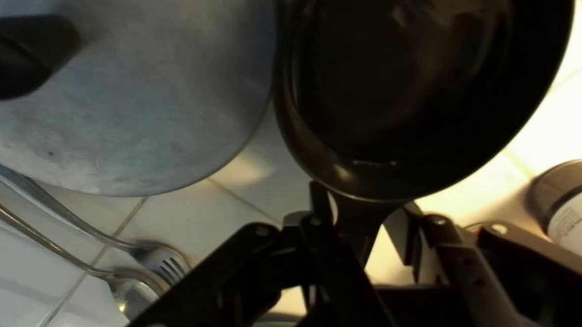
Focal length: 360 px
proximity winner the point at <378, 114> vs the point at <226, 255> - The point at <226, 255>.
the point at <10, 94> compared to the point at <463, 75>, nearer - The point at <10, 94>.
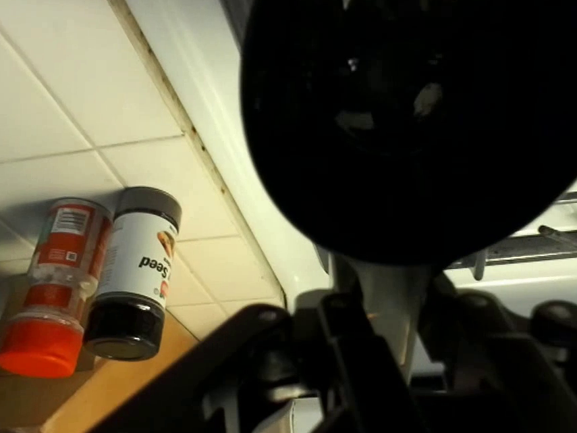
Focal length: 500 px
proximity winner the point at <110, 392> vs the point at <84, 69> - The point at <84, 69>.
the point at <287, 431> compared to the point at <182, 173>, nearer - The point at <182, 173>.
